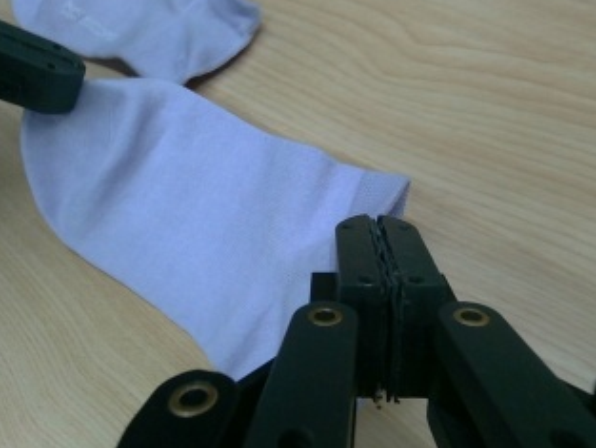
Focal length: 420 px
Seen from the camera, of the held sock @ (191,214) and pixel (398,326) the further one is the held sock @ (191,214).
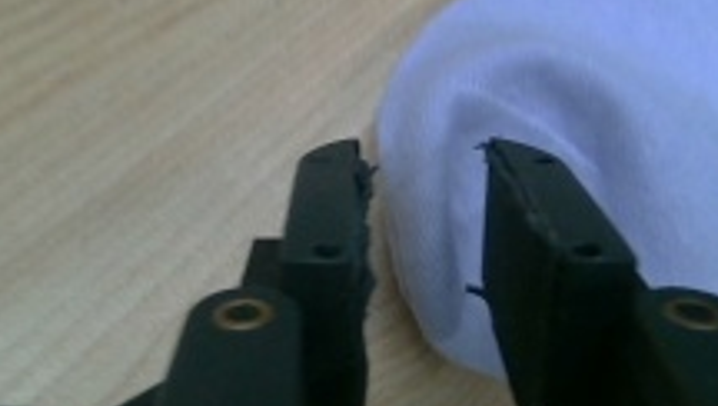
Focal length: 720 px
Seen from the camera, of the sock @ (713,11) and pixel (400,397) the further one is the sock @ (713,11).
